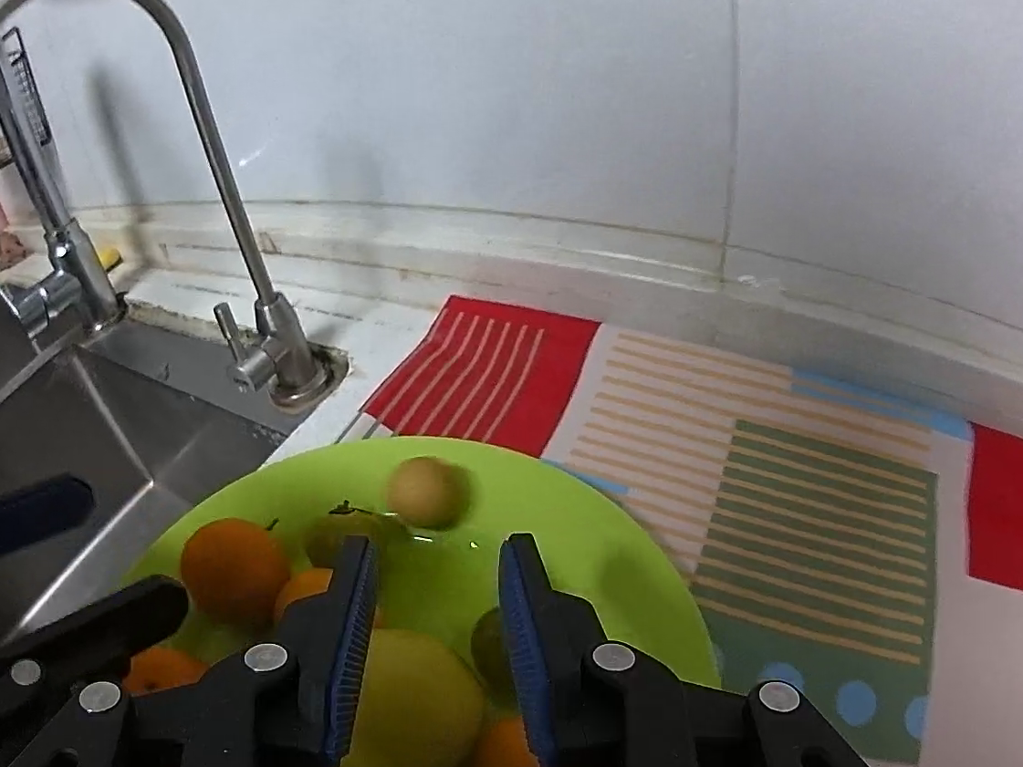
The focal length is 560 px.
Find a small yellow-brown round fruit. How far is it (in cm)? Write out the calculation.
Pixel: (426, 490)
Endpoints: (388, 485), (469, 499)
Span in pixels = √((469 − 388)² + (499 − 485)²) = 82 px
Physical span ≈ 3.2 cm
Depth = focal length × physical span ÷ span in pixels = 560 × 3.2 ÷ 82 = 21.9 cm
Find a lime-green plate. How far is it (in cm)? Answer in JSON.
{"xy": [603, 564], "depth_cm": 17.9}
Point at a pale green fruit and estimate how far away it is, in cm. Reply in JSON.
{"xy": [421, 704], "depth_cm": 12.6}
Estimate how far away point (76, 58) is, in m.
0.382
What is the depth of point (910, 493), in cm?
17.7
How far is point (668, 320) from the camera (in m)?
0.265
